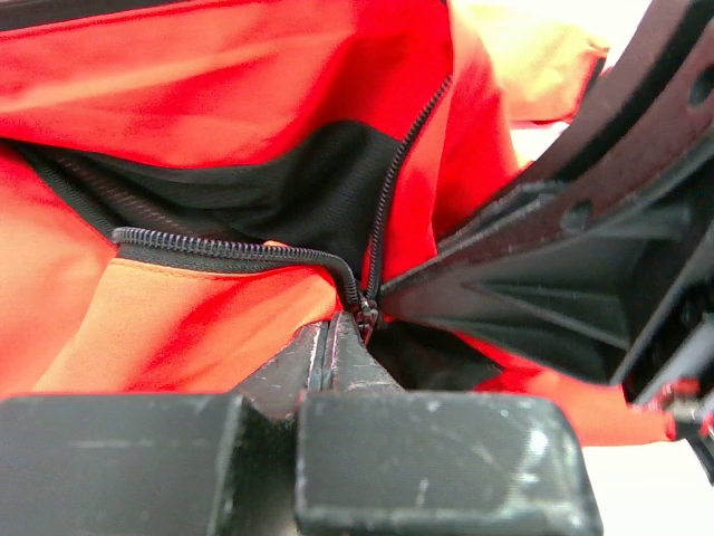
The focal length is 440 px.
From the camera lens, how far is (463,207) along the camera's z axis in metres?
0.17

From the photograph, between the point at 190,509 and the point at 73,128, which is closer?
the point at 190,509

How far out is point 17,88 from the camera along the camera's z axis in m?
0.13

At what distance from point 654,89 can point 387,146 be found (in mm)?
78

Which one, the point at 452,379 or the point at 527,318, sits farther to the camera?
the point at 452,379

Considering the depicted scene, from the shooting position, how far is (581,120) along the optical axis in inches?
4.52

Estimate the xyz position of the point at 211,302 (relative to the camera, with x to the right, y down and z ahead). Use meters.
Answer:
(-0.040, 0.009, 0.126)

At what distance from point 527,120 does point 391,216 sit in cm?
32.9

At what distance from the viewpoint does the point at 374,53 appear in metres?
0.13

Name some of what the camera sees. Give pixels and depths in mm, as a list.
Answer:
- slider (366, 317): 153 mm

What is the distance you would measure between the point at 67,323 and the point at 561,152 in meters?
0.17

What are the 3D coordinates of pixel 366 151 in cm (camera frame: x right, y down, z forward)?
(0.6, -4.2, 15.3)

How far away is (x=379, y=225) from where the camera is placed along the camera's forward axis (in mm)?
152

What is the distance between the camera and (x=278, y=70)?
13.4 centimetres

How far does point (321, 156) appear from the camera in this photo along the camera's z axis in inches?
6.09

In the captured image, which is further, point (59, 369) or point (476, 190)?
point (476, 190)

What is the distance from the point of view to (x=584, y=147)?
11.1 centimetres
